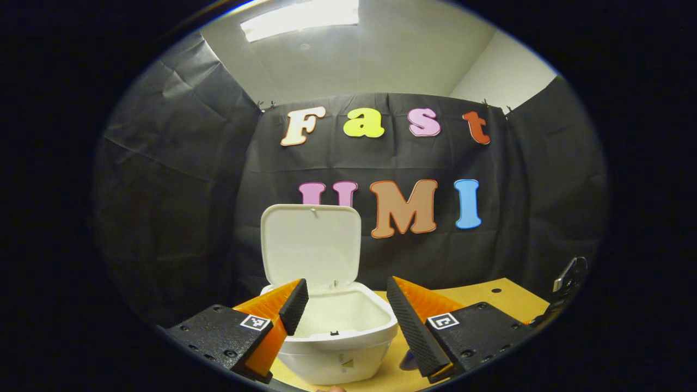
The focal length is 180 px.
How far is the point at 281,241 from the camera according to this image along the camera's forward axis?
0.272m

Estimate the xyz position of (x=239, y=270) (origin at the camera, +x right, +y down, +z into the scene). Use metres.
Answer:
(-0.656, 0.492, 0.799)

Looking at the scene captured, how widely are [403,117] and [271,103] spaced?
3.186 ft

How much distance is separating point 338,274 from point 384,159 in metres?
0.684

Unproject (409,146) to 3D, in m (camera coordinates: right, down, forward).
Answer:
(0.312, -0.306, 0.822)

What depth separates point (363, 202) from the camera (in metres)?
0.809

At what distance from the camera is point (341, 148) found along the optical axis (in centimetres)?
87.9

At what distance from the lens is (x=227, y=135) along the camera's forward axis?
68.2 cm

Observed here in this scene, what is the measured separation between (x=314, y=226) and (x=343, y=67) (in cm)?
208.9

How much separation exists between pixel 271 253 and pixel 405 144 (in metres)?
0.829

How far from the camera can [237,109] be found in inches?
27.43

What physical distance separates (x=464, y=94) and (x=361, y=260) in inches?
82.26

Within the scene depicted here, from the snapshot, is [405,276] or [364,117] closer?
[405,276]

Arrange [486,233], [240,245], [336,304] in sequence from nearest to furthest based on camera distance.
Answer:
[336,304], [486,233], [240,245]

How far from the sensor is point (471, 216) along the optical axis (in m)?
0.690

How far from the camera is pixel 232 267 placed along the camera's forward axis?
73.9 cm

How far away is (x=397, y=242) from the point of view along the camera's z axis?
2.539 ft

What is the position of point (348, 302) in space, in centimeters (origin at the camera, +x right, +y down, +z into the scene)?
(-0.1, 23.5, 28.3)

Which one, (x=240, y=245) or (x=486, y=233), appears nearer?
(x=486, y=233)

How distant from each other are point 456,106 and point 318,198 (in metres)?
1.031

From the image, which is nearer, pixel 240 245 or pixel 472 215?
pixel 472 215

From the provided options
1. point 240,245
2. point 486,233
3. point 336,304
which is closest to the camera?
point 336,304

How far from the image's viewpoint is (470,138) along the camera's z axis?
2.373ft
